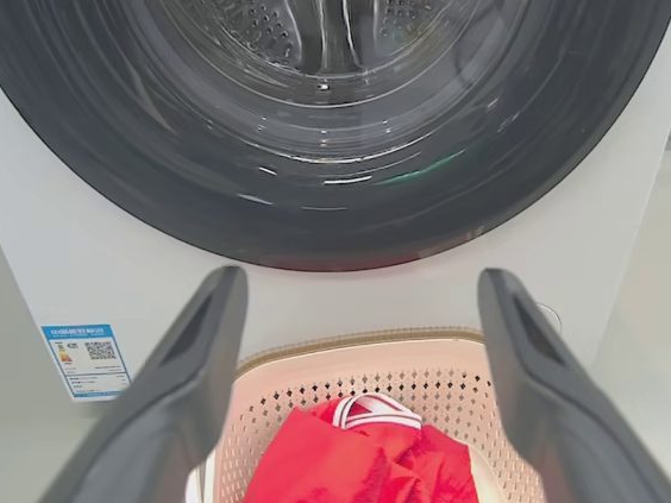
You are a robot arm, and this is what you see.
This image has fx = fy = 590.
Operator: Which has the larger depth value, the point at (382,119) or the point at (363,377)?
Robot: the point at (363,377)
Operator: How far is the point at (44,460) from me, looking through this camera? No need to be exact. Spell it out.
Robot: sixty-two centimetres
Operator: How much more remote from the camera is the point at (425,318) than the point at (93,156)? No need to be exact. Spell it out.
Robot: fifteen centimetres
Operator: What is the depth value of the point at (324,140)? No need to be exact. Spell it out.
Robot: forty-seven centimetres
